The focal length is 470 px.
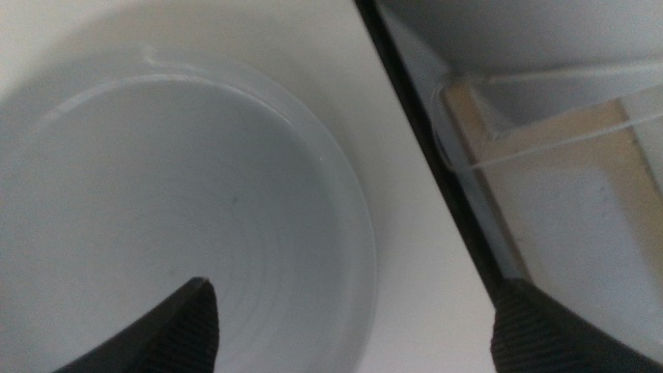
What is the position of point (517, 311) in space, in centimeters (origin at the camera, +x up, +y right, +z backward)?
(-2.8, 4.1, -10.4)

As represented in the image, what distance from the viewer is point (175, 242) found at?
0.205 metres

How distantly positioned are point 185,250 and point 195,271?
0.010 metres

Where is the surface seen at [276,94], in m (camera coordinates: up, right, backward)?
(0.038, -0.023, -0.197)

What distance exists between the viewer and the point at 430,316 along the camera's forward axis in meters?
0.209

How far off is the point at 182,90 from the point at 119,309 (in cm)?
10.0

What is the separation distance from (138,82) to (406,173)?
4.77 inches

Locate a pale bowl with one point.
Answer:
[155, 208]

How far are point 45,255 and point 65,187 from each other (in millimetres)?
32

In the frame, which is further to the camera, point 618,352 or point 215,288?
point 215,288

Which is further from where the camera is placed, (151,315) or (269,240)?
(269,240)

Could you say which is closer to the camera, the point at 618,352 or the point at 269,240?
the point at 618,352

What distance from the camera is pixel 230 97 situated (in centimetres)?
20.0

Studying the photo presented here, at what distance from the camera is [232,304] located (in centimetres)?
20.8

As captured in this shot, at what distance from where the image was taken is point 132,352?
0.261 ft

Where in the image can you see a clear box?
[559, 155]

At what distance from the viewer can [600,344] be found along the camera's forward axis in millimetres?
84

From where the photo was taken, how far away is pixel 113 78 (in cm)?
19.9

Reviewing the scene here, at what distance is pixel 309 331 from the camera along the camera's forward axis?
0.203 meters
